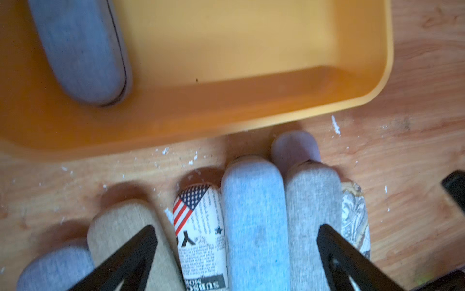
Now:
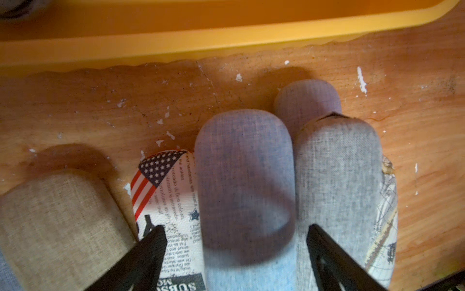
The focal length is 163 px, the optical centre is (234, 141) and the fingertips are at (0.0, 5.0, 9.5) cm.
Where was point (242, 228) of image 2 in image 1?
[253, 238]
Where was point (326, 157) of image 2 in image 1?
[304, 190]
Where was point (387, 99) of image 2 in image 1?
[356, 137]
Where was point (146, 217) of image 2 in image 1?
[184, 232]
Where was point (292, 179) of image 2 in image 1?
[284, 204]
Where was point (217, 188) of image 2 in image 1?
[237, 212]
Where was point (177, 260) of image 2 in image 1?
[205, 264]
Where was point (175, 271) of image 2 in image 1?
[204, 273]
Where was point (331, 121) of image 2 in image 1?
[307, 167]
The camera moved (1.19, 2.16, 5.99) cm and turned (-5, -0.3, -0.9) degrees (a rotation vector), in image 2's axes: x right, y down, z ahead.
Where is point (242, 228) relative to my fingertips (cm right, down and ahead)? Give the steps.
Same point in image 1: (253, 238)
Lens distortion: small, but non-square pixels can throw off triangulation
Estimated depth ≈ 9.4 cm
Right of the camera ≈ 0.5 cm
Down from the camera ≈ 4.7 cm
Offset = (right, down, depth) - fingertips = (0.5, 4.7, 9.4) - (0.0, 5.0, 9.5) = (0.5, -0.3, -0.1) cm
Between the fingers? yes
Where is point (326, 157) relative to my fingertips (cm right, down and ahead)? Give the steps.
Same point in image 1: (304, 190)
Lens distortion: small
Without the rotation = (304, 190) rotated by (5, 0.3, 0.9) degrees = (303, 176)
Shift in x = 303 - 326 = -23 px
Pixels from centre = 303 - 234 = 69 px
Depth = (focal length · move right - pixels from centre · move ahead) / shift = (163 · 1.19 - 69 · 5.99) / (-23) = (193.97 - 413.31) / (-23) = -219.34 / (-23) = 9.5 cm
Right of the camera = (x - centre x) · depth / focal length = (326 - 234) · 9.5 / 163 = 5.4 cm
Down from the camera = (y - centre y) · depth / focal length = (157 - 141) · 9.5 / 163 = 0.9 cm
Offset = (right, down, depth) - fingertips = (5.4, 0.9, 9.5) - (0.0, 5.0, 9.5) = (5.4, -4.1, 0.0) cm
Between the fingers? no
